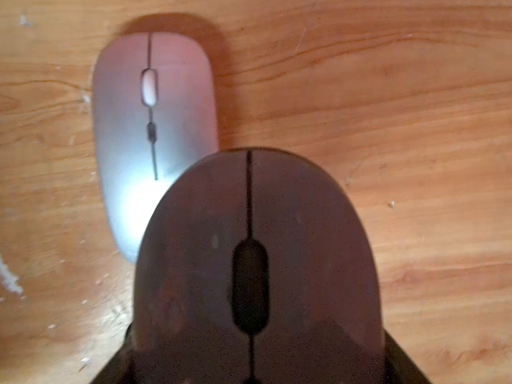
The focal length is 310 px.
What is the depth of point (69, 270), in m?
0.176
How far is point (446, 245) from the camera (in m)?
0.179
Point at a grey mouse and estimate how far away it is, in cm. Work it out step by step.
Position in the image: (153, 80)
Endpoints: (96, 151), (217, 140)
Apparent size = √((217 - 96)² + (151 - 140)²) = 121 px
Real size ≈ 5.6 cm
Depth = focal length × real size / apparent size = 310 × 5.6 / 121 = 14.3 cm
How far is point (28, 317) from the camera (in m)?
0.182
